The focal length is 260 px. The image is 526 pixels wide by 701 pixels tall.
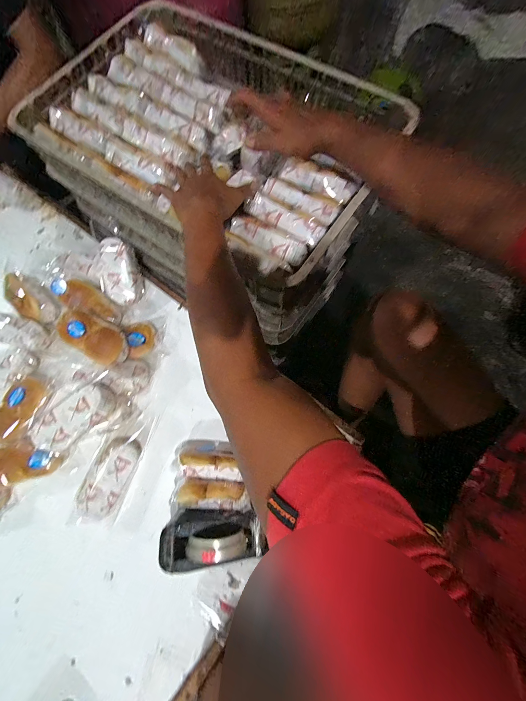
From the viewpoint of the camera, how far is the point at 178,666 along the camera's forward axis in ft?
1.380

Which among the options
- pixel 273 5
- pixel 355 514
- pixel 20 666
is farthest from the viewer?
pixel 273 5

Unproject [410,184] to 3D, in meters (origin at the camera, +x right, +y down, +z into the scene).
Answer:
(0.203, -0.229, 0.375)

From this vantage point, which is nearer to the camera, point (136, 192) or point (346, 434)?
point (136, 192)

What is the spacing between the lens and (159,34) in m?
0.536

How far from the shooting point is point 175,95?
48.8cm

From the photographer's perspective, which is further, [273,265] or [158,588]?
[158,588]

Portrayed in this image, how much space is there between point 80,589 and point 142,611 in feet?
0.399

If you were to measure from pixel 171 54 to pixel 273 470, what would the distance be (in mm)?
801

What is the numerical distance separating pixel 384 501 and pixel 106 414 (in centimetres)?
47.7

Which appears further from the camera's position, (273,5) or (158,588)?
(273,5)

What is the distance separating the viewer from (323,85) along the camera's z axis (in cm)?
49.9

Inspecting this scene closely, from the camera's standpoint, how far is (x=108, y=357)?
488 millimetres

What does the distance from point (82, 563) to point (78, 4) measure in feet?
5.691

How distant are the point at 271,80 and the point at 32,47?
60.6 cm

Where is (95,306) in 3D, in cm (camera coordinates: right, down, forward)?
(-35.8, -9.0, 54.3)

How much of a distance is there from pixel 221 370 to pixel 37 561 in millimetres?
607

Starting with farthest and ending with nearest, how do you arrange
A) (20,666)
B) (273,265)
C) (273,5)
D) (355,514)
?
(273,5) > (20,666) > (273,265) > (355,514)

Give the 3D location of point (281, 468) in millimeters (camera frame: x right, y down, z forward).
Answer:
(11, 76, 163)

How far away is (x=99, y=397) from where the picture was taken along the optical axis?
1.505 feet

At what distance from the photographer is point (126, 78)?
0.523 metres

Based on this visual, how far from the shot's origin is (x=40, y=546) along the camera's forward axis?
0.472 metres

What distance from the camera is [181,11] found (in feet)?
1.786
